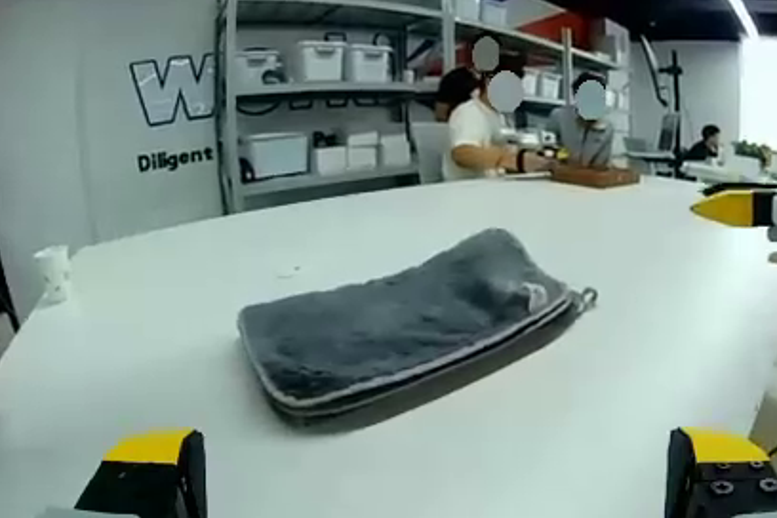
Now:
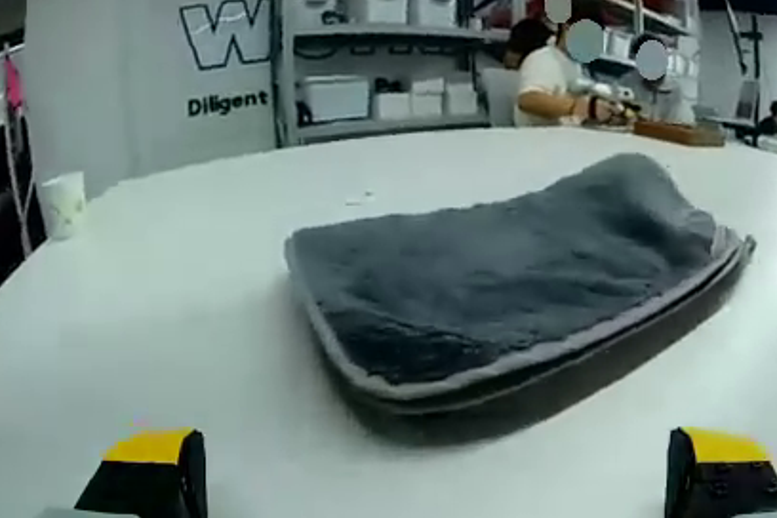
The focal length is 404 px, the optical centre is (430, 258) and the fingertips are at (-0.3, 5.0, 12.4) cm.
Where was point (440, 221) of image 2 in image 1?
[342, 295]
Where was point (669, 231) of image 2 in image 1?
[497, 296]
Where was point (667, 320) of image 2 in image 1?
[480, 361]
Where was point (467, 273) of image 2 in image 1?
[350, 333]
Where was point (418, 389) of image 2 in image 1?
[309, 401]
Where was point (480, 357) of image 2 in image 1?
[341, 384]
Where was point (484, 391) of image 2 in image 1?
[345, 402]
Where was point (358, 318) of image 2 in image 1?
[280, 366]
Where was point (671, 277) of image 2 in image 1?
[489, 330]
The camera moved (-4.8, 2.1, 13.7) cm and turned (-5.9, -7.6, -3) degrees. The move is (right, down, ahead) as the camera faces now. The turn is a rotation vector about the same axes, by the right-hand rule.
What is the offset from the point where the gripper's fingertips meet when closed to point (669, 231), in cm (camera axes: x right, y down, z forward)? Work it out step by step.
Same point in image 1: (497, 296)
Lens distortion: too large to triangulate
Depth by eye ≈ 23.3 cm
Right of the camera ≈ 15.8 cm
Down from the camera ≈ -1.8 cm
From the fingertips = (right, down, depth) - fingertips = (15.8, -1.8, 23.3) - (-0.3, 5.0, 12.4) = (16.1, -6.8, 10.9) cm
Between the fingers? no
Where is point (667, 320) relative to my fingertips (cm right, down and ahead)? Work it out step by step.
Same point in image 1: (480, 361)
Lens distortion: too large to triangulate
Depth by eye ≈ 21.2 cm
Right of the camera ≈ 14.3 cm
Down from the camera ≈ 3.8 cm
From the fingertips = (right, down, depth) - fingertips = (14.3, 3.8, 21.2) - (-0.3, 5.0, 12.4) = (14.6, -1.2, 8.8) cm
Between the fingers? no
